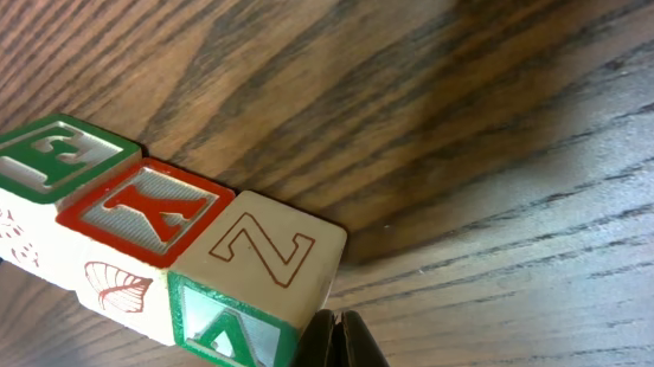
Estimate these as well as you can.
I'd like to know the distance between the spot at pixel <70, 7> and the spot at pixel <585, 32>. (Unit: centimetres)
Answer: 11 cm
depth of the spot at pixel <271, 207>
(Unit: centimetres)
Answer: 10 cm
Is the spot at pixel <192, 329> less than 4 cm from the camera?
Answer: no
